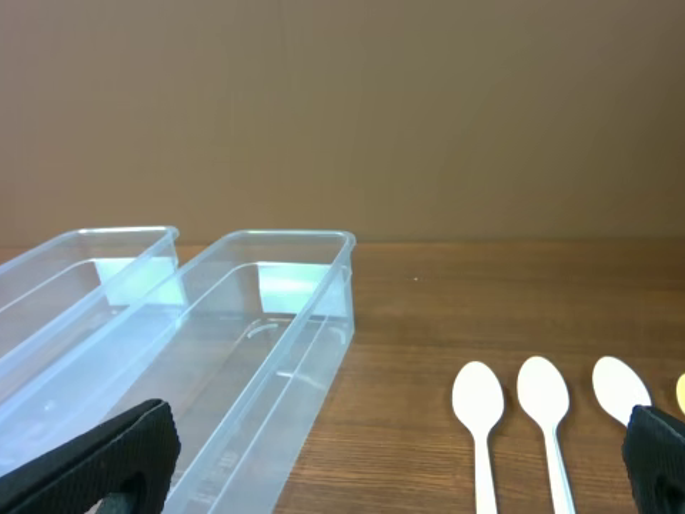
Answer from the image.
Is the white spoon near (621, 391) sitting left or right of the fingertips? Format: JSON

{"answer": "right"}

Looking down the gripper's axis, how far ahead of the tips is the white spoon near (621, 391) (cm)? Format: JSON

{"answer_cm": 19.7}

